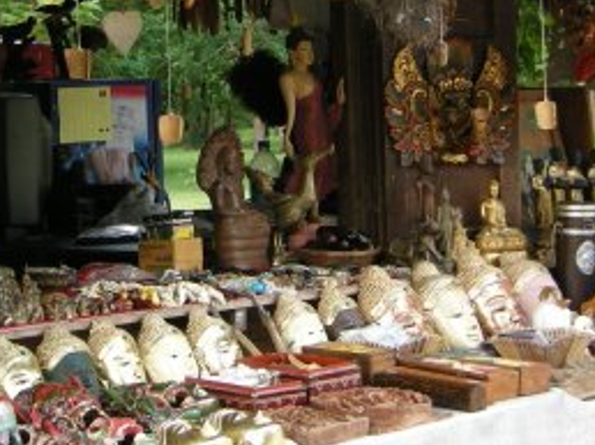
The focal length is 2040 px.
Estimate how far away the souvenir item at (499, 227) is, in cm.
530.0
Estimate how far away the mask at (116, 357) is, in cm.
420.0
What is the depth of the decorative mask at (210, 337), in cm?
462.6
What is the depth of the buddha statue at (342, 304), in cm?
475.0
